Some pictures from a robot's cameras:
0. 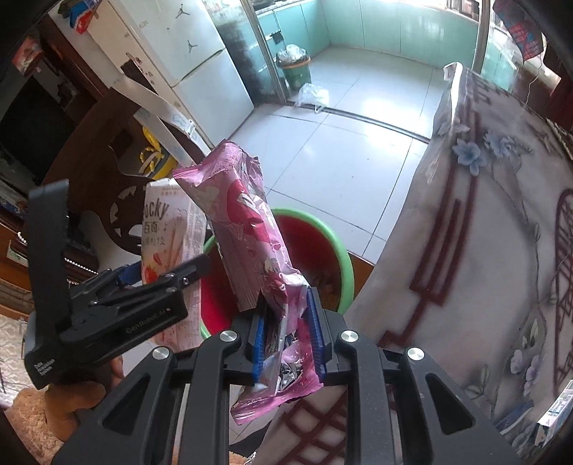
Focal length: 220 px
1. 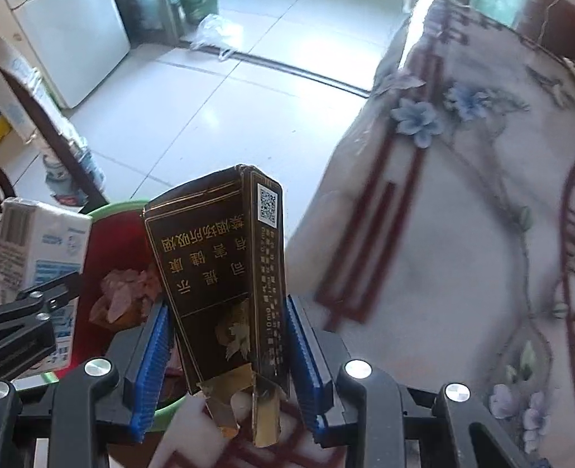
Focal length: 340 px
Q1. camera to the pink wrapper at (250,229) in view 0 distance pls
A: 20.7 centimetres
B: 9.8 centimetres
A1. B

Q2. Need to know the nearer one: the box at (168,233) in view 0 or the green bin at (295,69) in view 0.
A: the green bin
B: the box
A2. B

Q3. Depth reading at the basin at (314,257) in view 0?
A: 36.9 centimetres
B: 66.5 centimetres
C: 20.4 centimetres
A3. A

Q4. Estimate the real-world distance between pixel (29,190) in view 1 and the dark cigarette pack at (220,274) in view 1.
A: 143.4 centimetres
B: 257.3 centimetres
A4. A

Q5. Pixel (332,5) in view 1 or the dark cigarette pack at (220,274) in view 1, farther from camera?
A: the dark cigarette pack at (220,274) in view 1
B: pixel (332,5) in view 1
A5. B

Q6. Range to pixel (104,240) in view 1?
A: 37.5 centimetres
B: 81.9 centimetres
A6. A

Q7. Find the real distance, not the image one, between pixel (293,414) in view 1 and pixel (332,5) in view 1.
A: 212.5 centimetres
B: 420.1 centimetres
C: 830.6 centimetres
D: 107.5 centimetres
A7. A

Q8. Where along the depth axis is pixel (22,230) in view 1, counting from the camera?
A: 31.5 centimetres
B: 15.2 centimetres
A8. B

